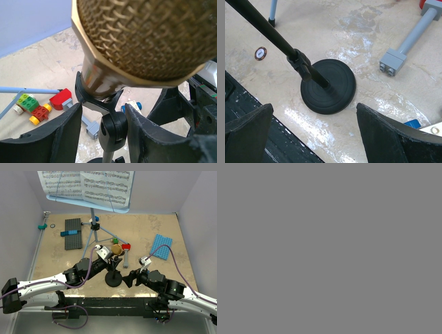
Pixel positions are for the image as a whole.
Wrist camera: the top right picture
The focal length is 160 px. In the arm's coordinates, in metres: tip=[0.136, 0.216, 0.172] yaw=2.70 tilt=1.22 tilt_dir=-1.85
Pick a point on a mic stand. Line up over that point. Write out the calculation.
Mic stand: pixel (328, 86)
Where the gripper would land: (348, 131)
Gap right in the picture ≈ -0.028 m
Gap up in the picture ≈ 0.084 m
Picture right, in the arm's axes = (cos(yaw), sin(yaw)) = (cos(2.70), sin(2.70)) = (-0.904, 0.427)
Picture up, in the arm's axes = (-sin(yaw), cos(yaw)) = (-0.427, -0.904)
Move = gap right * picture right + gap up * picture up = -0.028 * (-0.904, 0.427) + 0.084 * (-0.427, -0.904) = (-0.011, -0.088) m
New position = tip + move = (0.136, 0.216) + (-0.011, -0.088) = (0.125, 0.128) m
Distance to move = sqrt((-0.011)^2 + (-0.088)^2) = 0.089 m
Lined up already (within 0.02 m)? 0.089 >= 0.02, so no
